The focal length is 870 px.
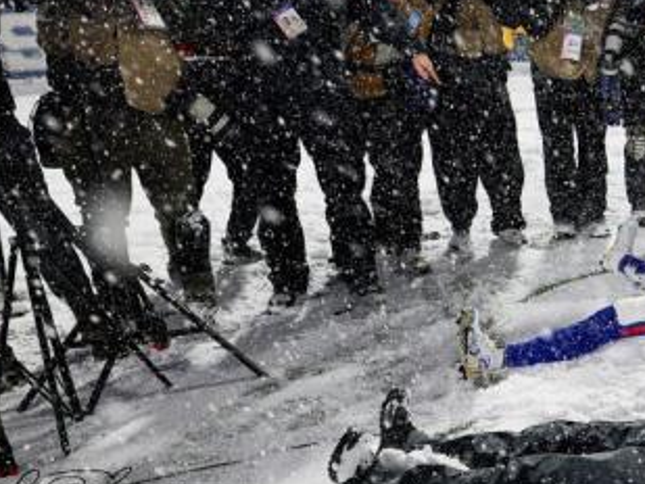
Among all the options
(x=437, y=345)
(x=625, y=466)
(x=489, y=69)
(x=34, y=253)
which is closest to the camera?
(x=625, y=466)

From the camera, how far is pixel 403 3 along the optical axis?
4.85 m

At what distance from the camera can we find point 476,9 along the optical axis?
500cm

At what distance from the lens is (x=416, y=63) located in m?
4.57

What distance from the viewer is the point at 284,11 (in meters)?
4.30

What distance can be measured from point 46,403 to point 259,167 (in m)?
1.51

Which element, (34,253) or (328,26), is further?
(328,26)

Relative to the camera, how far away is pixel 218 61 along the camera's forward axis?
478 centimetres

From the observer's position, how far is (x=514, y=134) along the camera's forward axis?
17.6ft

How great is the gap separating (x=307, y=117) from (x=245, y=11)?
0.60 m

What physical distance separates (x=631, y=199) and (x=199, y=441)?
10.5 ft

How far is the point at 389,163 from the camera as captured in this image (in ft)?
16.5

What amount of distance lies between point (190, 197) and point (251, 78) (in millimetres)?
709

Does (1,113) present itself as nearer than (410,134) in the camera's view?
Yes

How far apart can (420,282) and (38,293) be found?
227 cm

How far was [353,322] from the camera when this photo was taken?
4.62 meters

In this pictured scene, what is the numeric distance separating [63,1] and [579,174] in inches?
126

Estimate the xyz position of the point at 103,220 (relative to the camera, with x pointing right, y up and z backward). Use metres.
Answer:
(-1.06, 0.11, -4.53)

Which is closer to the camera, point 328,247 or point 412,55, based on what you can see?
point 412,55

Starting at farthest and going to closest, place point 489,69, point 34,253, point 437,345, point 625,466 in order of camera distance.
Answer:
point 489,69, point 437,345, point 34,253, point 625,466

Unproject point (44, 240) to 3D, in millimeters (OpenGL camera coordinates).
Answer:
(-1080, 9, -3680)

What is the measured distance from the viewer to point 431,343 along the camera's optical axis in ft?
14.0

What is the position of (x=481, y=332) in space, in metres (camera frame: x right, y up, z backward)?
(0.68, -0.39, -3.69)
